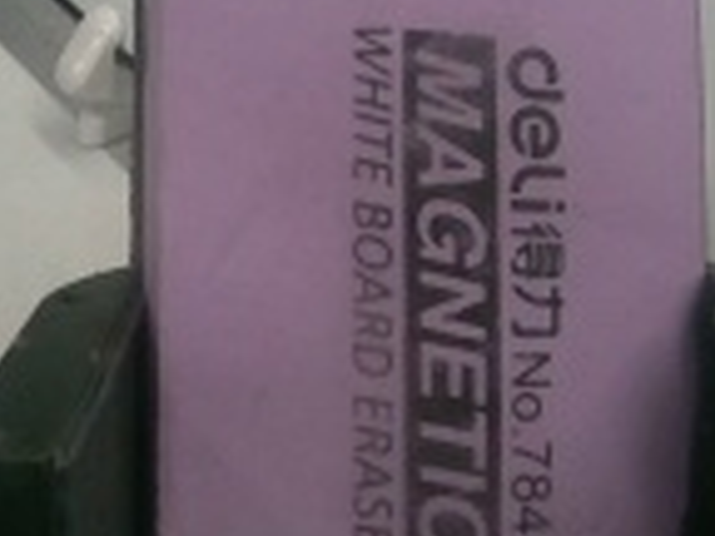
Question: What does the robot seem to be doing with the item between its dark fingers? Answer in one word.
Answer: Gripping

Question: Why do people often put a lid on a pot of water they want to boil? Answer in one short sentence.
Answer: The lid keeps heat in, so the water boils faster.

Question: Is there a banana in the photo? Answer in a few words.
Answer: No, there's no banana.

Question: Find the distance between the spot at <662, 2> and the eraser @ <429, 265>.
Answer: approximately 3.1 cm

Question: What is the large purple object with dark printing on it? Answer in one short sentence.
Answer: It is a magnetic whiteboard eraser.

